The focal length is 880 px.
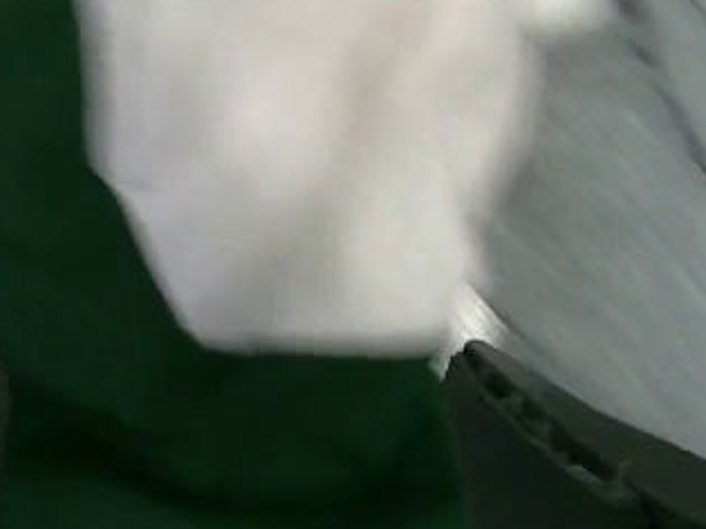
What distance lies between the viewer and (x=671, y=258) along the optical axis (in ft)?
1.062

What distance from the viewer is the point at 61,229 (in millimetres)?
293

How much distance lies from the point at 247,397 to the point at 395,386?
0.053 metres

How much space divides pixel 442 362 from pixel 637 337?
0.222 ft

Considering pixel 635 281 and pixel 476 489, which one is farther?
pixel 635 281

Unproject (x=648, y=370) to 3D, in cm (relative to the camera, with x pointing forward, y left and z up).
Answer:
(32.5, -10.2, -3.7)

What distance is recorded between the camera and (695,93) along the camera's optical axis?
0.324 meters

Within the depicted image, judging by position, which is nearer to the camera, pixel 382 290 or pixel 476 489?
pixel 476 489

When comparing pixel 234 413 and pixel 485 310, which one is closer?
pixel 234 413

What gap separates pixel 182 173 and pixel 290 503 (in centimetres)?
12.3

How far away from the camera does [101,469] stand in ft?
1.012

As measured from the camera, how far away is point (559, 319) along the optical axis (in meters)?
0.333

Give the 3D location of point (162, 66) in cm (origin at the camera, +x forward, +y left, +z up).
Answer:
(30.0, 6.6, 6.9)

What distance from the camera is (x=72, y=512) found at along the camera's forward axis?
309mm

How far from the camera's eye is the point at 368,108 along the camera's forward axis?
314mm

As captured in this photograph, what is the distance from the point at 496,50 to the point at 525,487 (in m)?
0.237

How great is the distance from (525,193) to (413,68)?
64 mm

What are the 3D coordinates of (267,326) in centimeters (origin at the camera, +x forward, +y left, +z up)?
(30.3, 3.0, -2.1)

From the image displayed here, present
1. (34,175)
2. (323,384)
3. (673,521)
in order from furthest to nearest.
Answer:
(323,384), (34,175), (673,521)

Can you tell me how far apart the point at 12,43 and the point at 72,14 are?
2.4cm

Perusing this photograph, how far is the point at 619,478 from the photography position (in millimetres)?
92

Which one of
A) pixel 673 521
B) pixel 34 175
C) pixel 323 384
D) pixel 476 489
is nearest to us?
pixel 673 521

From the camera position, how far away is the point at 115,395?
0.303 metres
